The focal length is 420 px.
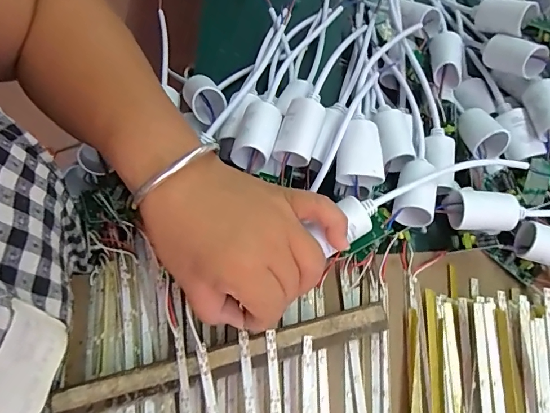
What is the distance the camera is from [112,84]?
27.2 centimetres

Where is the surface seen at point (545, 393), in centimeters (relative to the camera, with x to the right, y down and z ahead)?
(17.3, 12.0, 25.8)

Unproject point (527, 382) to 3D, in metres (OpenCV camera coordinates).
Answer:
(0.164, 0.114, 0.263)

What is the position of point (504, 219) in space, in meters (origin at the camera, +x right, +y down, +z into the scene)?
(0.166, 0.009, 0.293)

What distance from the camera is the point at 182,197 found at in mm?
238

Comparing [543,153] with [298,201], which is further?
[543,153]

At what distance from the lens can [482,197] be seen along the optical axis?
0.30 metres

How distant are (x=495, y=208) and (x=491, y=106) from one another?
10.4 cm

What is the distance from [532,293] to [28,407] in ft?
1.07

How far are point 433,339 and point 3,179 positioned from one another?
0.923ft

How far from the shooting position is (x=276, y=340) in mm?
276

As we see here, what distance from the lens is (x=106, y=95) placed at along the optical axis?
269mm

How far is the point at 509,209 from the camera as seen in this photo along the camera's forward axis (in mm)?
293

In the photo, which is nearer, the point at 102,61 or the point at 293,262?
the point at 293,262

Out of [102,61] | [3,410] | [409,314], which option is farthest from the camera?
[409,314]

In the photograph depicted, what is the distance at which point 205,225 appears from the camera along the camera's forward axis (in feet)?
0.76

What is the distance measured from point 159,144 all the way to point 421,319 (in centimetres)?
21.8

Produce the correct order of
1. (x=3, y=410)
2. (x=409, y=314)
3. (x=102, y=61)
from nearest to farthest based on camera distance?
(x=3, y=410)
(x=102, y=61)
(x=409, y=314)

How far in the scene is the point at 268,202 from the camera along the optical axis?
0.25 metres

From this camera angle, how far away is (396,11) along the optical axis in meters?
0.37

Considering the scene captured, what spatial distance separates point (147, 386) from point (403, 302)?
0.603 feet

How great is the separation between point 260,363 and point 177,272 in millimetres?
87

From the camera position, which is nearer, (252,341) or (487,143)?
(252,341)
